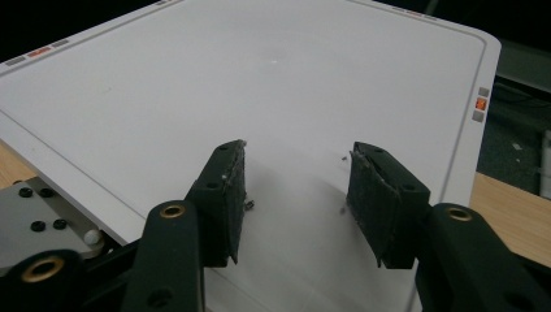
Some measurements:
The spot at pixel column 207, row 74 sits 167 mm from the camera.
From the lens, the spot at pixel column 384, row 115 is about 149 mm away.
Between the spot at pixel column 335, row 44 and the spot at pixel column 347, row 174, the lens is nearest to the spot at pixel column 347, row 174.
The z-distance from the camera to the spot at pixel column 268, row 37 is 201 mm.
